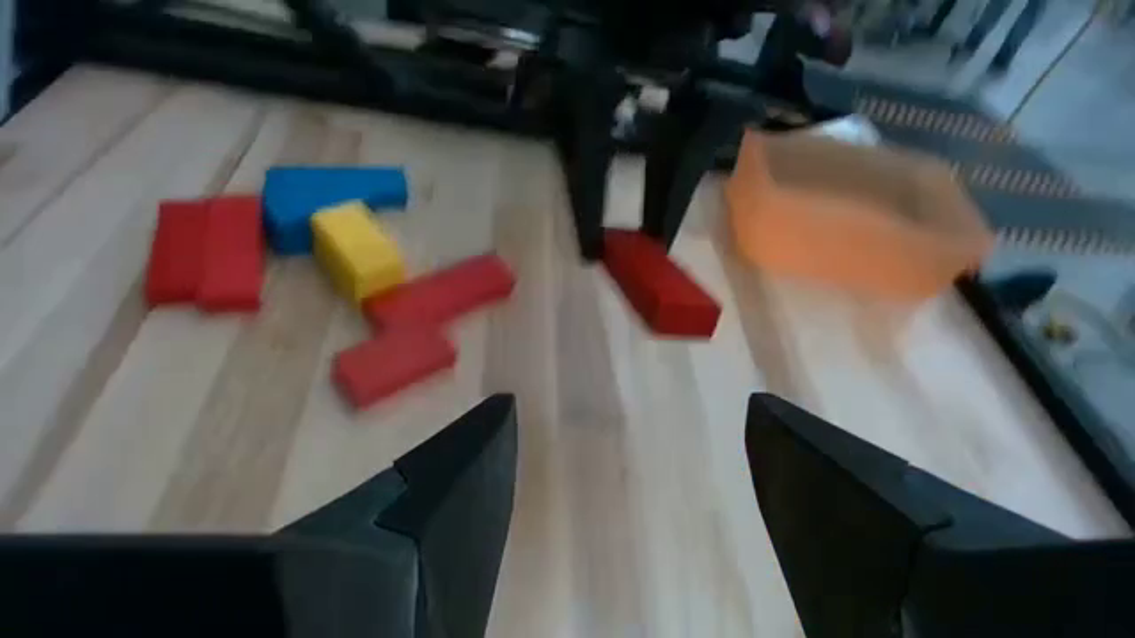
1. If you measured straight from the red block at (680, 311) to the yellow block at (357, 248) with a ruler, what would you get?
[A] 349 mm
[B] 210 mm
[B]
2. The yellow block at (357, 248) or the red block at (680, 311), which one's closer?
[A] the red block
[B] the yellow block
[A]
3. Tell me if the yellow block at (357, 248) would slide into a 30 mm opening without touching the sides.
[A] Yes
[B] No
[B]
